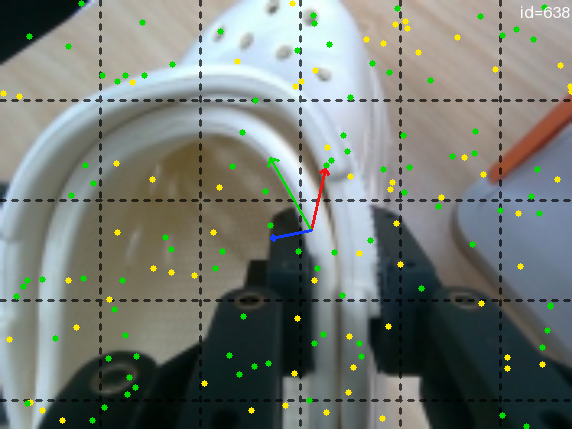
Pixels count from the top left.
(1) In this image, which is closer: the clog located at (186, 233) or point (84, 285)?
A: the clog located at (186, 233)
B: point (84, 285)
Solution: B
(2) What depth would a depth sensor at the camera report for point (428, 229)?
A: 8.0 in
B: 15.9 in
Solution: A
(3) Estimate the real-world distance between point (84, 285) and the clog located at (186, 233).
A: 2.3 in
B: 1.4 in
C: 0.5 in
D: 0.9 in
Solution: A
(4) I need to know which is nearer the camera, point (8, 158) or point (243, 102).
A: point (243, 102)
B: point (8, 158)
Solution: A
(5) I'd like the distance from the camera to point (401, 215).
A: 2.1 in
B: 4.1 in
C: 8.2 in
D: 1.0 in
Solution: C
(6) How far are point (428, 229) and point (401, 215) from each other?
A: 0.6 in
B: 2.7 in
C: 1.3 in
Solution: A
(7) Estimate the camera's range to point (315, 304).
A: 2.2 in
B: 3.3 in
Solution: B
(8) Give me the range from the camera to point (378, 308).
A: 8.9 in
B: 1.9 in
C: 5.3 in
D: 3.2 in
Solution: D
